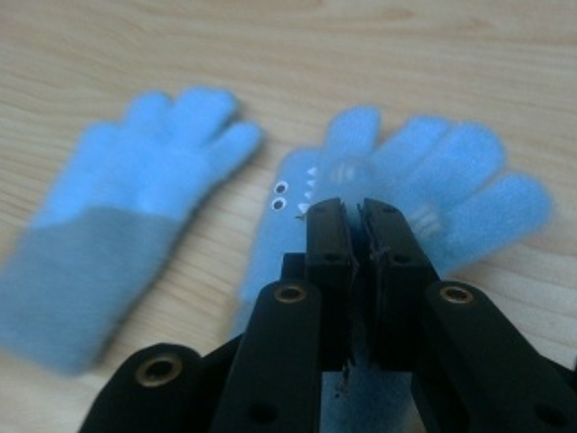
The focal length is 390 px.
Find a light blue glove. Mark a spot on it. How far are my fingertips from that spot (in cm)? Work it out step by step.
Where the fingertips would meet: pixel (342, 239), depth ~ 11.2 cm
Light blue glove: pixel (148, 163), depth ~ 16.3 cm
Forward = object depth - fingertip depth = 16.3 - 11.2 = 5.1 cm
Right of the fingertips ~ -7.7 cm
Down from the fingertips ~ -2.9 cm
Distance = sqrt(forward**2 + right**2 + down**2) = sqrt(5.1**2 + (-7.7)**2 + (-2.9)**2) = 9.7 cm
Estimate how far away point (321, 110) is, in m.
0.180
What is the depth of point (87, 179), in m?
0.168
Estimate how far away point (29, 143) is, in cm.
19.5
